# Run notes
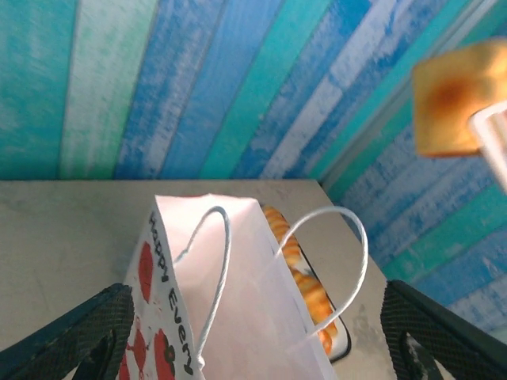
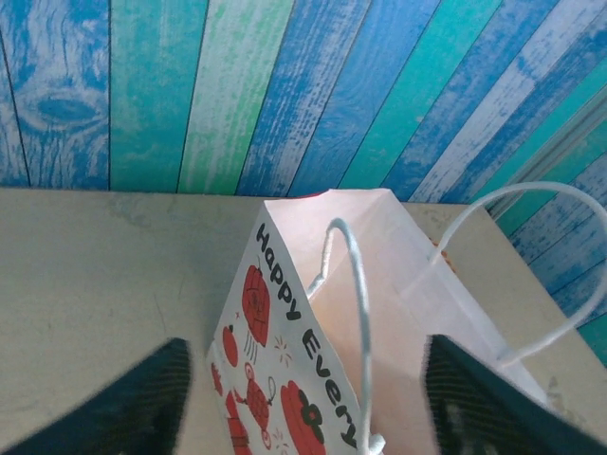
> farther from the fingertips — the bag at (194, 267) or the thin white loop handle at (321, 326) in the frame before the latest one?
bag
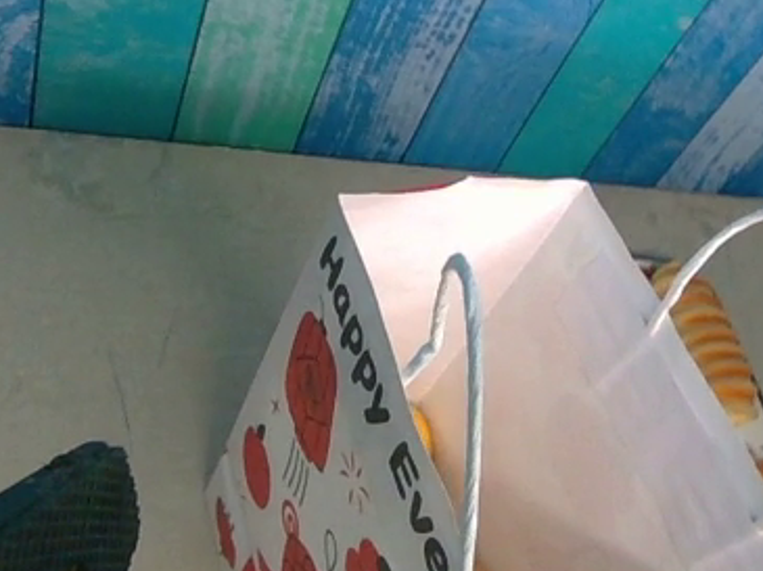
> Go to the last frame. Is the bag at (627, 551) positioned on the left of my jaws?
No
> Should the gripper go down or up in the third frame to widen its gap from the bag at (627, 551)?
up
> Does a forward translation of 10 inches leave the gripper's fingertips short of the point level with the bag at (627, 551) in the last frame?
No
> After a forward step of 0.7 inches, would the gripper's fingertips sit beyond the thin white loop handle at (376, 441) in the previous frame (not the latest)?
No
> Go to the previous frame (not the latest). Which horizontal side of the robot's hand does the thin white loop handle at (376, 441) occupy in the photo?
right
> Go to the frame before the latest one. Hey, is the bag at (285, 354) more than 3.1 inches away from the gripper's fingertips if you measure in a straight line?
Yes
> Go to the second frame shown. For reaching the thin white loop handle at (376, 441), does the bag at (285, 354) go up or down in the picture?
down
